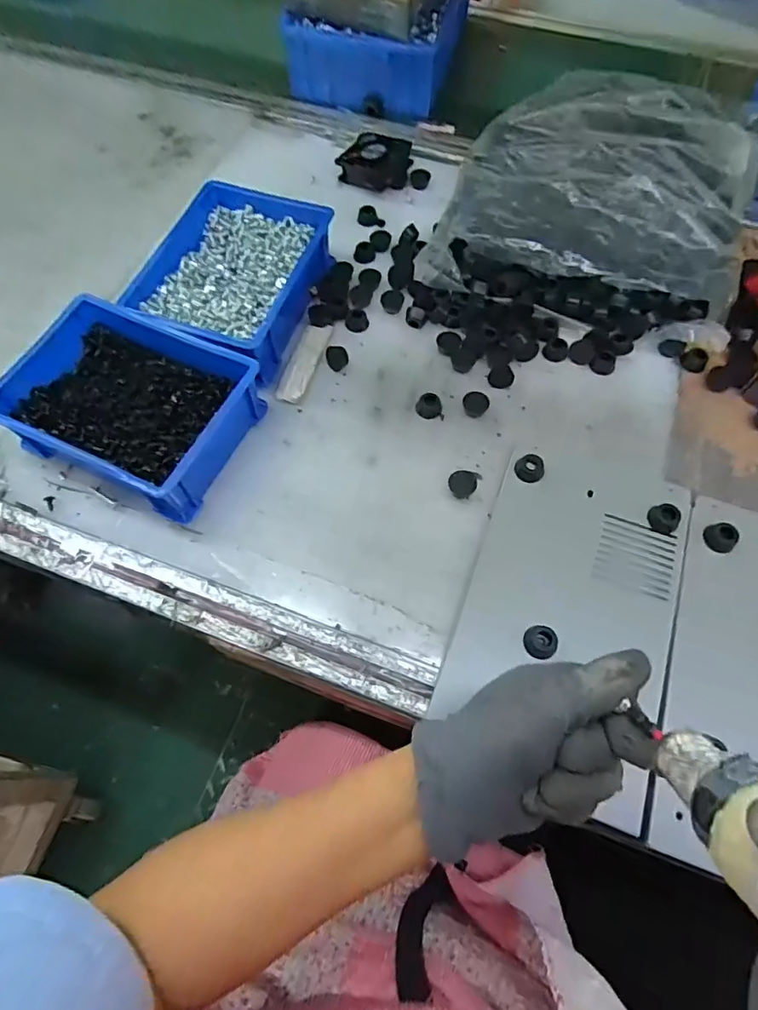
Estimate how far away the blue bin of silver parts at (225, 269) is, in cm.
55.5
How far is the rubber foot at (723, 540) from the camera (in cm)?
44.4
